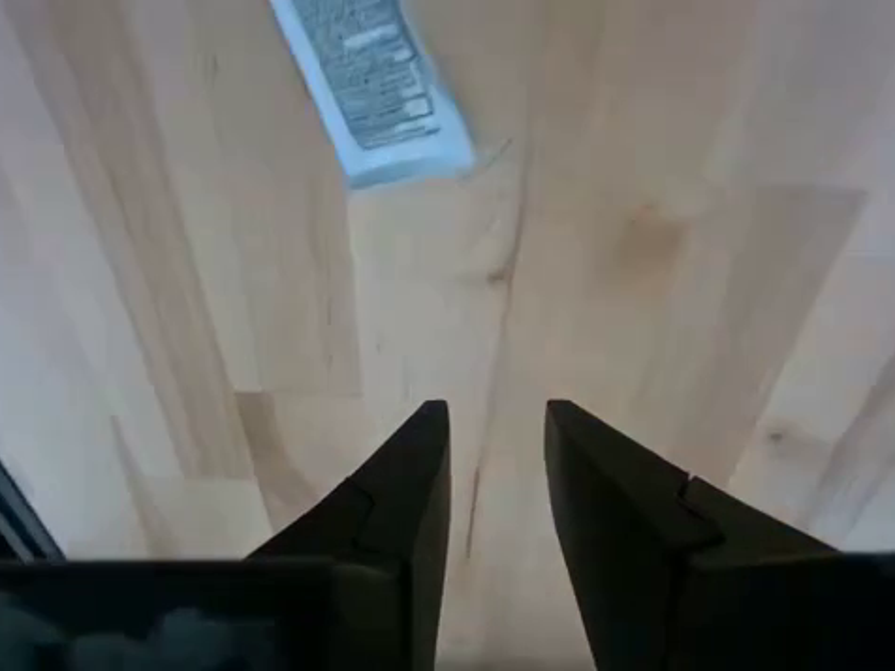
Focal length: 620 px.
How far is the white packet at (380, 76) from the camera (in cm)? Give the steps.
Actual size ~ 2.8 cm
Edge pixels: (316, 105), (428, 56)
Size in the image = sqrt((428 - 316)**2 + (105 - 56)**2) = 122 px
Distance from the camera = focal length * actual size / size in the image = 620 * 2.8 / 122 = 14.2 cm
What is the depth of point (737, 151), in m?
0.150
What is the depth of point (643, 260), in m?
0.171
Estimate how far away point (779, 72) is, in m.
0.138
